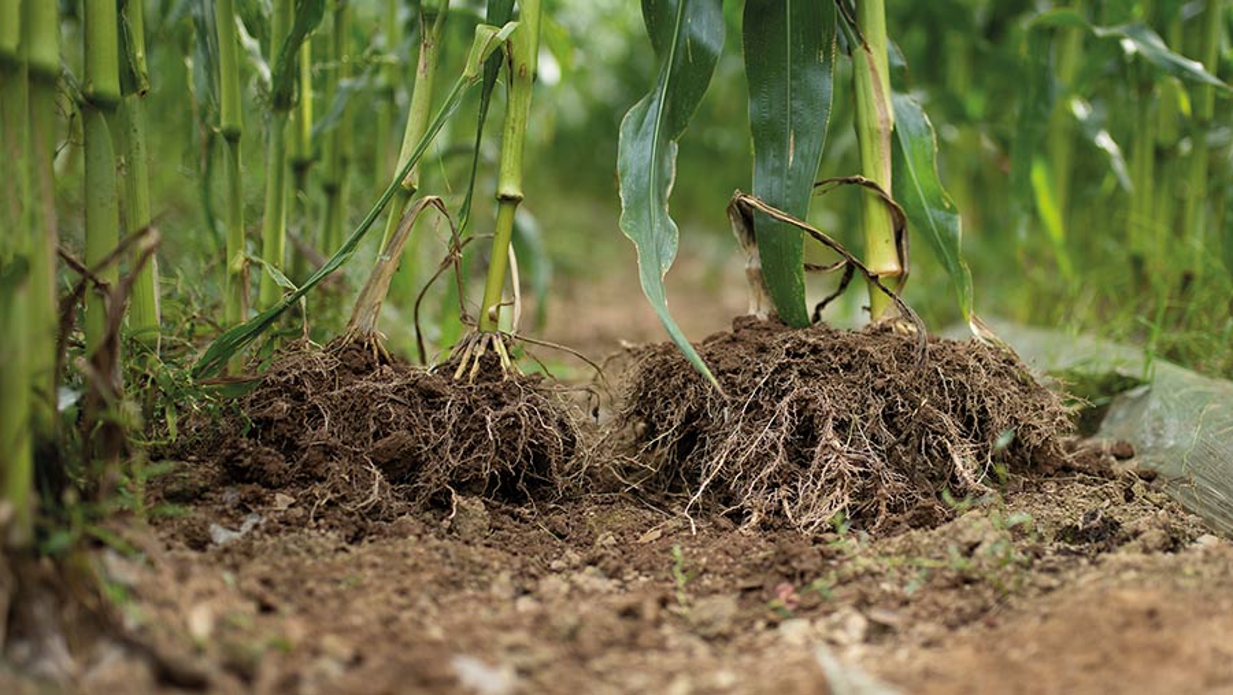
What's the range from the camera to the green maize leaf located at column 363, row 228? Reply in plain English. Answer: Along the camera's viewing axis, the green maize leaf located at column 363, row 228 is 73.7 centimeters out.
depth from camera for the broad leaf blade located at column 929, row 195
Reply in plain English. Answer: The distance between the lens and the broad leaf blade located at column 929, row 195 is 85.6 centimeters.
